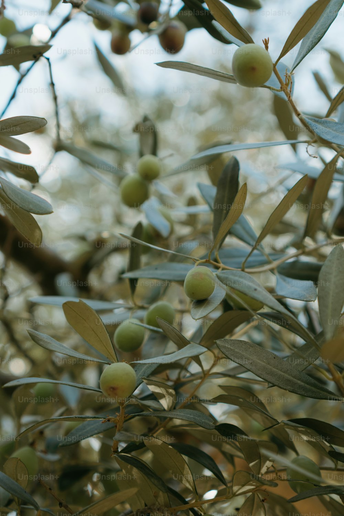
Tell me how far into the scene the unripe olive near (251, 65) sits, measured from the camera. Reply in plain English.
The scene depth at the unripe olive near (251, 65) is 28.4 cm.
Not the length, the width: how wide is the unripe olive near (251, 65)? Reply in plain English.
Edge to edge, the unripe olive near (251, 65) spans 1.8 cm.
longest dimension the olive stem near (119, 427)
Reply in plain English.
Lengthwise, the olive stem near (119, 427) comes in at around 2.3 cm.
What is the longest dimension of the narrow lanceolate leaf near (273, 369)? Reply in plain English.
Taking its longest dimension, the narrow lanceolate leaf near (273, 369) measures about 5.9 cm.
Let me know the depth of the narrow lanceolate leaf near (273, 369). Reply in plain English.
The estimated depth of the narrow lanceolate leaf near (273, 369) from the camera is 27.2 cm.
